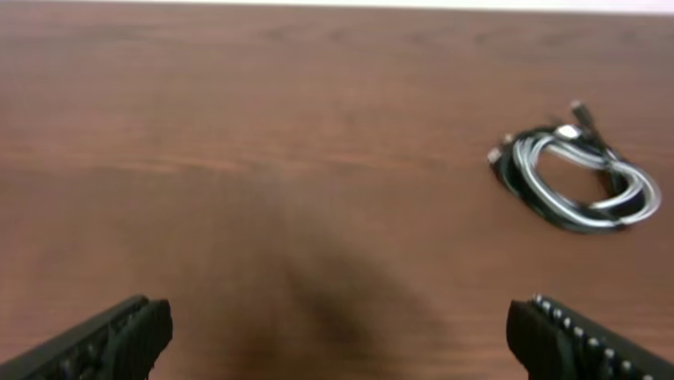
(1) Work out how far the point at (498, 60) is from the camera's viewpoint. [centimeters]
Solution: 49.0 cm
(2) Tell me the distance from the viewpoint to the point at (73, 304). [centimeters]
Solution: 25.5 cm
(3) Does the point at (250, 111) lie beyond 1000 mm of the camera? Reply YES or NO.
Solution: NO
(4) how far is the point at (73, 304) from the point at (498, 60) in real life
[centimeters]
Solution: 52.0 cm
